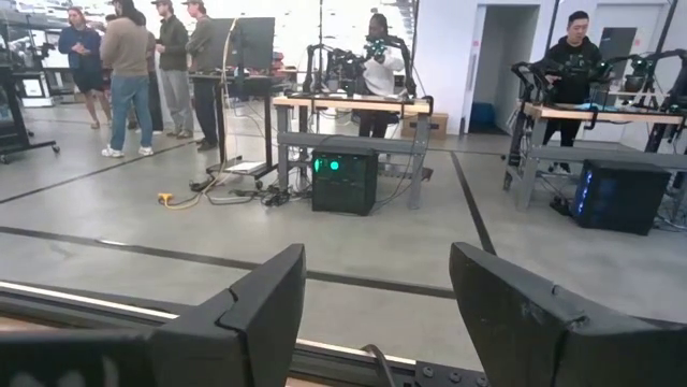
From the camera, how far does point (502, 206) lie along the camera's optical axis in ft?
10.06

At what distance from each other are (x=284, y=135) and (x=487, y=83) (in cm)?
444.8

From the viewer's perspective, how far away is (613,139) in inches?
146.84

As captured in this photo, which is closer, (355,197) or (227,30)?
(355,197)

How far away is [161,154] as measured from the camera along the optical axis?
426.0 cm

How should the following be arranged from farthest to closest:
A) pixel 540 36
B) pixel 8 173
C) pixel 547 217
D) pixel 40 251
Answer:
pixel 540 36, pixel 8 173, pixel 547 217, pixel 40 251

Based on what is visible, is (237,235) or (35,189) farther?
(35,189)

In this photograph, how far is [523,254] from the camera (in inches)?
89.90

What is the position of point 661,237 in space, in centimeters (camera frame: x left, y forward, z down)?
(-239.6, 259.8, 31.2)

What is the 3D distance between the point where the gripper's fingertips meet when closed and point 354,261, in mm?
2048

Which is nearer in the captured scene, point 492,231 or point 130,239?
point 130,239

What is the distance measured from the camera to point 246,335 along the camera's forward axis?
0.197ft

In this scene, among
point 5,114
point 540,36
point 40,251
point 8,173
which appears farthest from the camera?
point 540,36

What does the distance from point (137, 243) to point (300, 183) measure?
140.1cm

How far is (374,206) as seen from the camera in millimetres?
2960

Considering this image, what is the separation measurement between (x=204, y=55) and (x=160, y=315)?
334.0 centimetres

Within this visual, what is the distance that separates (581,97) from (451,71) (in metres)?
2.79

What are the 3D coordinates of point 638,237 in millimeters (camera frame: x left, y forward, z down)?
(-2207, 2585, 311)

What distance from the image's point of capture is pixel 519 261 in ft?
7.19

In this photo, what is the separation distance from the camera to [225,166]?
348.0 cm

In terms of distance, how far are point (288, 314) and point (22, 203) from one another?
3709 mm

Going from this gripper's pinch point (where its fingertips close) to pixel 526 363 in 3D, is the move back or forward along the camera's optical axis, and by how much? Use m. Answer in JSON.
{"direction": "back", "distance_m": 0.040}

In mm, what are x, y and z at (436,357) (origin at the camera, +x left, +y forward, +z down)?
(-378, 1425, 666)

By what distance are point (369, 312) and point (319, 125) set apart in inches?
85.76

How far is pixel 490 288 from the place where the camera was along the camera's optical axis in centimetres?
8.2

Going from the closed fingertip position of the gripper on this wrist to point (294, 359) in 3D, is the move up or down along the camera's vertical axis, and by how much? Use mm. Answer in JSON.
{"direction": "down", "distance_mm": 117}

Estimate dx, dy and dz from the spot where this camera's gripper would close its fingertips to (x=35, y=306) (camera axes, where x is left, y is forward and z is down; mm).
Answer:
(316, 231, 91)
